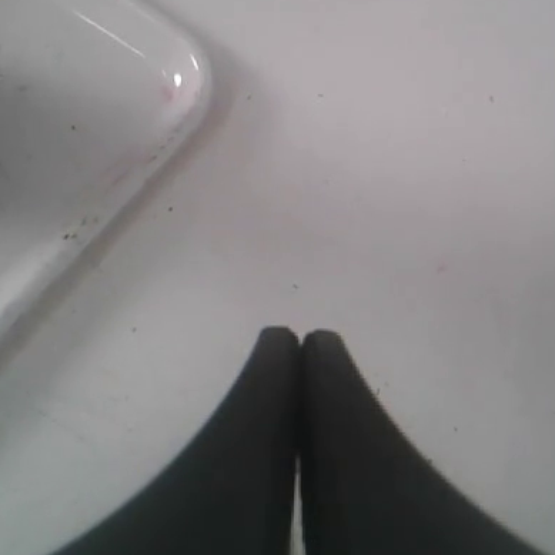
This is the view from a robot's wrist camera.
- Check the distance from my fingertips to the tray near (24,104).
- about 19.9cm
